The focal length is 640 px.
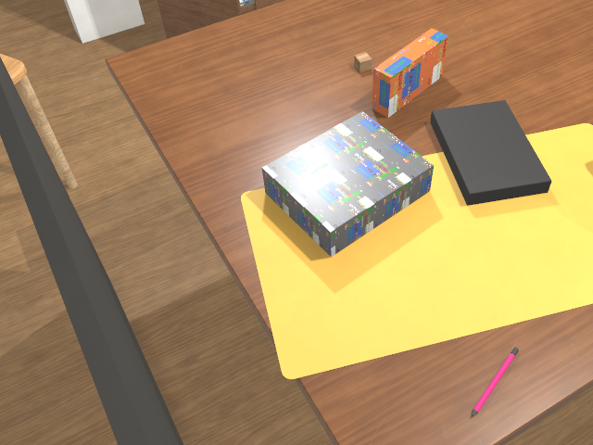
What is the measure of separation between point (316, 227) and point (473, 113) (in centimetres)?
39.2

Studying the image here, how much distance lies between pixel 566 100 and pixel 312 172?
54.6 cm

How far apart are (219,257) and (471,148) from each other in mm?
972

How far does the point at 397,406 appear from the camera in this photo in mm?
835

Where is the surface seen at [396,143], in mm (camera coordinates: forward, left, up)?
(1062, -166, 132)

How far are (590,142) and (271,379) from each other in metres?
0.941

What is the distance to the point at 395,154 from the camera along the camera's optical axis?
1046 mm

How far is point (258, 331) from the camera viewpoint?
5.608ft

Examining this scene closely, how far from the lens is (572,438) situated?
1.470 meters

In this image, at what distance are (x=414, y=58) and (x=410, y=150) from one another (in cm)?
21.2

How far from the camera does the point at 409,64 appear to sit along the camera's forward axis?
114.9 cm

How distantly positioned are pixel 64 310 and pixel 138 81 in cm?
77.9

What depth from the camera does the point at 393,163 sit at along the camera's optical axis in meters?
1.032

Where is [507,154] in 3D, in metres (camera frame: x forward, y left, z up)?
(1.078, -0.361, 0.117)

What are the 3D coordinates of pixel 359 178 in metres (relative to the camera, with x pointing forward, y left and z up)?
(1.015, -0.100, 0.070)

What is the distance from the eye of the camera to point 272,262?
99.7 cm

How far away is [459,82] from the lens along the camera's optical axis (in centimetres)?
125.6

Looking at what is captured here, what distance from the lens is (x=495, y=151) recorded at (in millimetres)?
1084
